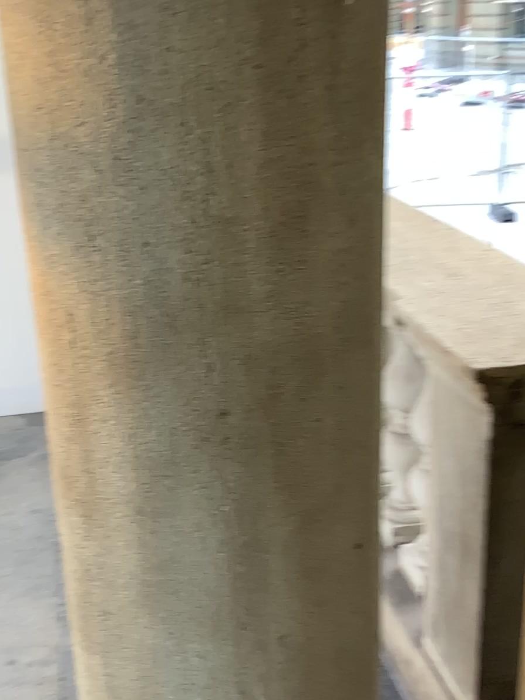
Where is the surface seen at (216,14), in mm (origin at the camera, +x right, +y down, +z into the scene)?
(-40, -293, 821)

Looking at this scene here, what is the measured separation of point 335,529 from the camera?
106cm

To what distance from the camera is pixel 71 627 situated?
113 cm

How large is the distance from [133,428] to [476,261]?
4.06 ft

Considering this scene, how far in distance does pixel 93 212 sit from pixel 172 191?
0.09 meters

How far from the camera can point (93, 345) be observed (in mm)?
946

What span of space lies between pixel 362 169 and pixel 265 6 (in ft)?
0.68

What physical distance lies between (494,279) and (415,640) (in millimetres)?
842

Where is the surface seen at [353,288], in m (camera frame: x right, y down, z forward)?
(0.10, -0.07, 0.99)

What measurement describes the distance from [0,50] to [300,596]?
2.17 feet

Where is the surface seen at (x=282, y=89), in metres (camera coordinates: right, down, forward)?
(0.02, -0.24, 0.86)

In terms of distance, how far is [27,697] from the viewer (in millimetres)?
2233

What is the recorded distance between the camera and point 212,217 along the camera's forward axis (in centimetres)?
88

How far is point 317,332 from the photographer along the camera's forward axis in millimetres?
958

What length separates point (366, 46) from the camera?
92 cm

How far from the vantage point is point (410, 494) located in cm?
230

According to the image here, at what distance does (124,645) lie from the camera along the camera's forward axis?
3.53 feet
